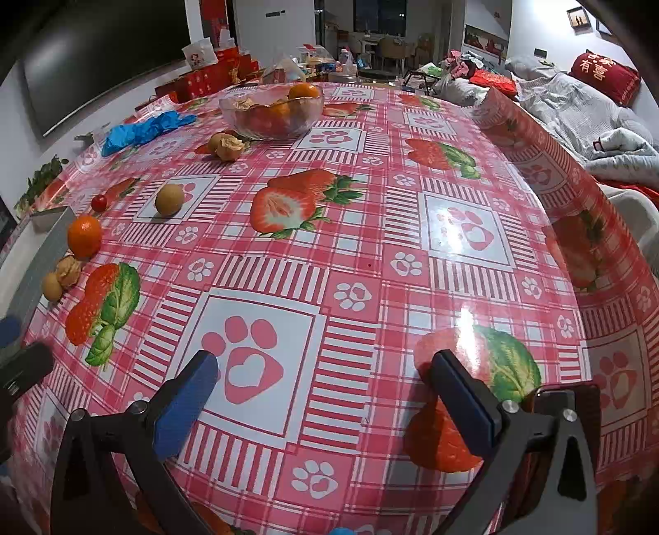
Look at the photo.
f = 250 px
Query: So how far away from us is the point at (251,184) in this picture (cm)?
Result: Roughly 20.1 cm.
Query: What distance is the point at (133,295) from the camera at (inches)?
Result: Roughly 5.5 in.
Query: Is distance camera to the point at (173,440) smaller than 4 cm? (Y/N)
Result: N.
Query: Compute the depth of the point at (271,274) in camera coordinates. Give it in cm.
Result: Roughly 14.5 cm.
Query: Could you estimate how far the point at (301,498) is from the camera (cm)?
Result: Roughly 7.8 cm.
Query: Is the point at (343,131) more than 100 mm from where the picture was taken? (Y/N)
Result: Y.
